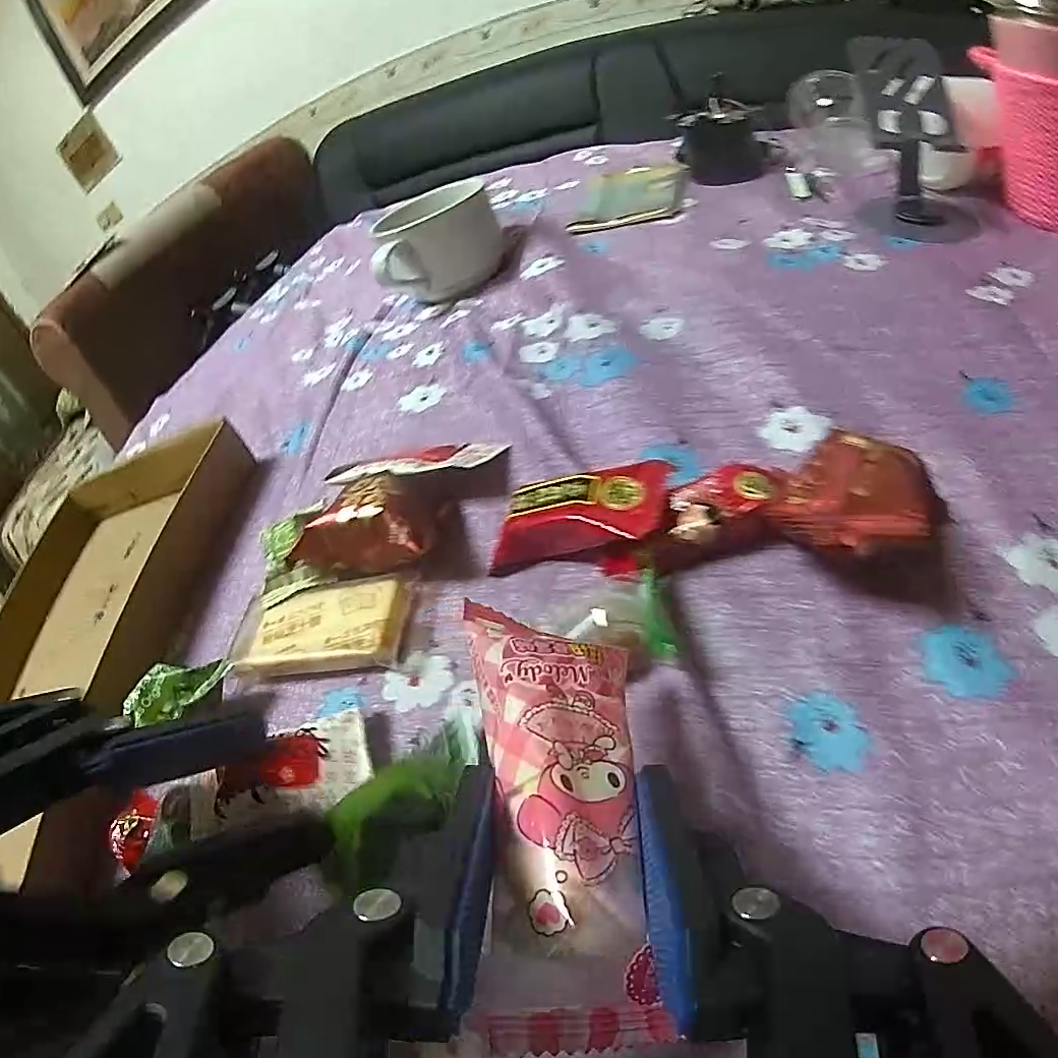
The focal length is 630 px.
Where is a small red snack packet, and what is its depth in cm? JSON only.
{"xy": [582, 512], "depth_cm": 19.7}
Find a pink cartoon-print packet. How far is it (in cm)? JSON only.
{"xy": [566, 980], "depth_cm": 8.9}
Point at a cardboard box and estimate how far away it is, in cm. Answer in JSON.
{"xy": [130, 548], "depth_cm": 33.7}
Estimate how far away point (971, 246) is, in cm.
25.5
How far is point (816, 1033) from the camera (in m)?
0.052
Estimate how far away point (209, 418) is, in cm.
40.1
